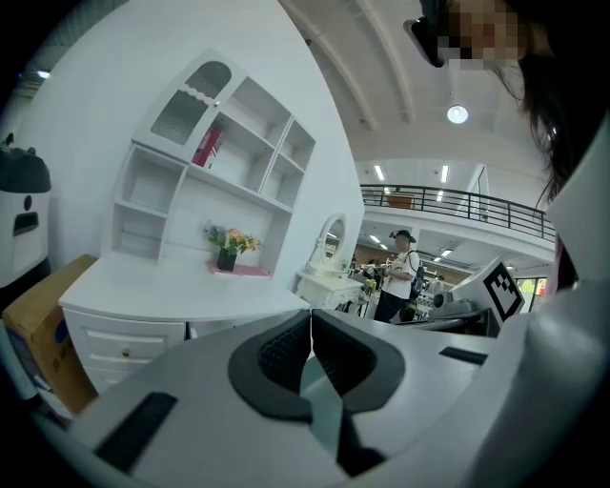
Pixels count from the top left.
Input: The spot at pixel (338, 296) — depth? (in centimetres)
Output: 144.8 centimetres.
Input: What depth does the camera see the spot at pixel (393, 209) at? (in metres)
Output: 3.912 metres.
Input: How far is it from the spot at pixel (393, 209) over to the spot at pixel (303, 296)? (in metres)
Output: 3.913 metres.
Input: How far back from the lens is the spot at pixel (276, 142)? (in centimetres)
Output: 80.9 centimetres.
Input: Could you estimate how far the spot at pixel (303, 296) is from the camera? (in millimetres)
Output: 1475 millimetres.
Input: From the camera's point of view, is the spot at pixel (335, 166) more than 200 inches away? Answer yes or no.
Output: No.
